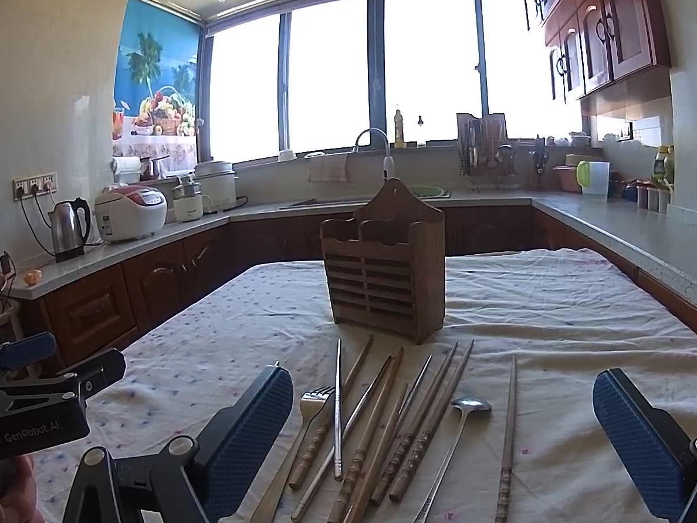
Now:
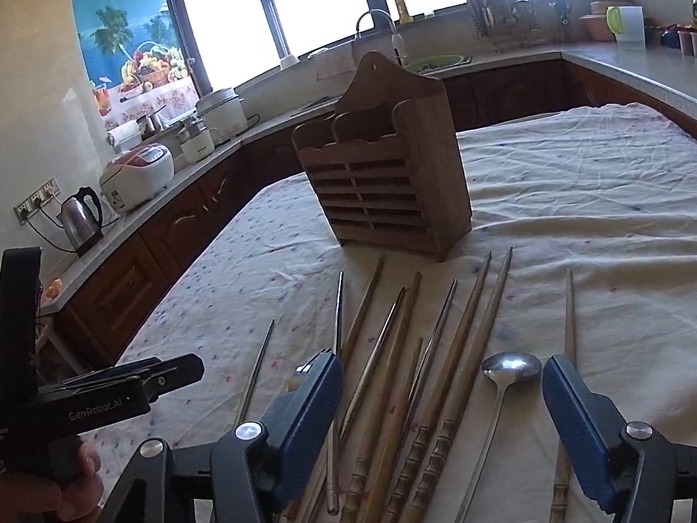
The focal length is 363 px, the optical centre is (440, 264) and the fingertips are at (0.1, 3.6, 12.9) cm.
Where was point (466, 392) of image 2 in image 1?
[438, 418]
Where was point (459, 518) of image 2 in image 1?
[434, 487]
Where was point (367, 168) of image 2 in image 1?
[378, 264]
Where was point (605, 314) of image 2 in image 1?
[538, 382]
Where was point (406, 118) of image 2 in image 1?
[417, 234]
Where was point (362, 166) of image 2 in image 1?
[375, 262]
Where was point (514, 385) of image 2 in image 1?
[473, 413]
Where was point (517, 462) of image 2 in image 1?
[474, 457]
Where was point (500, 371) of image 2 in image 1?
[463, 405]
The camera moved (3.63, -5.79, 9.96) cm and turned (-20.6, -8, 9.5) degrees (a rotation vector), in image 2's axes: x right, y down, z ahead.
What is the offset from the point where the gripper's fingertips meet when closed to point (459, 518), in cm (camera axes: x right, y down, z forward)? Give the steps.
Match in image 1: (434, 487)
Lens distortion: large, but it mostly cancels out here
With the camera's turn undone = (434, 487) rotated by (20.6, 8, -9.5) degrees = (505, 331)
Shift in y = 331 - 518 = -187 px
Pixels from centre = 331 - 264 = 67 px
Depth = (focal length × move down - pixels from centre × move ahead) / shift = (363 × (-5.79) - 67 × 9.96) / (-187) = (-2101.77 - 667.32) / (-187) = -2769.09 / (-187) = 14.8 cm
Right of the camera ≈ 0.9 cm
Down from the camera ≈ 12.6 cm
Offset = (right, down, depth) - fingertips = (0.9, 12.6, 14.8) - (0.1, 3.6, 12.9) = (0.8, 9.0, 1.9) cm
Between the fingers? no
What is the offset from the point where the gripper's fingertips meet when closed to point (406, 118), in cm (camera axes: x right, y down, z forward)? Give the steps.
Match in image 1: (417, 234)
Lens distortion: small
With the camera's turn undone = (417, 234) rotated by (20.6, 8, -9.5) degrees = (452, 93)
Shift in x = 452 - 406 = 46 px
Pixels from centre = 452 - 440 = 12 px
Depth = (focal length × move right - pixels from centre × move ahead) / shift = (363 × 3.63 - 12 × 9.96) / 46 = (1317.69 - 119.52) / 46 = 1198.17 / 46 = 26.0 cm
Right of the camera ≈ -2.6 cm
Down from the camera ≈ -11.2 cm
Offset = (right, down, depth) - fingertips = (-2.6, -11.2, 26.0) - (0.1, 3.6, 12.9) = (-2.7, -14.8, 13.1) cm
Between the fingers? no
